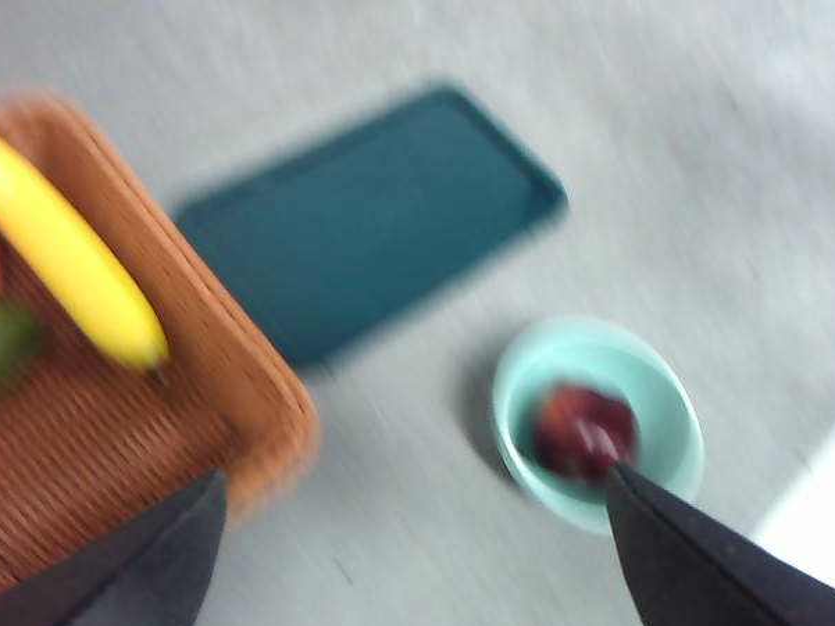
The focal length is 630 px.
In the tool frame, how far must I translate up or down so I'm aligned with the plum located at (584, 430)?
Down: 0.107 meters

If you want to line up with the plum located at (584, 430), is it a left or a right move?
Right

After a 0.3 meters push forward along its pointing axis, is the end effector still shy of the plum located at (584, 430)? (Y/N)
N

